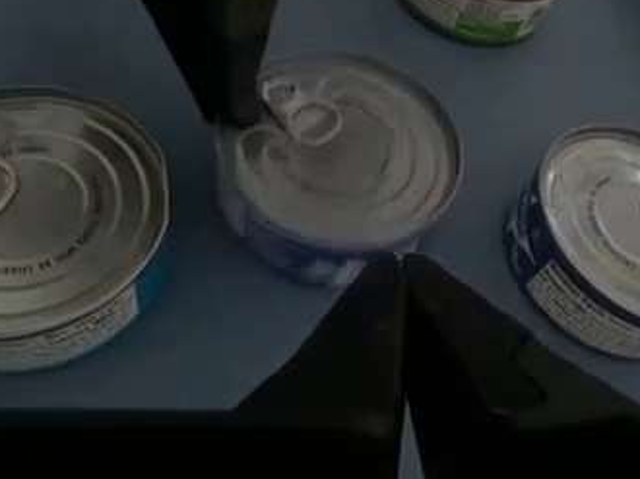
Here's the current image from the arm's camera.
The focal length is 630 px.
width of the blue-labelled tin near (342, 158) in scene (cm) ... 7.0
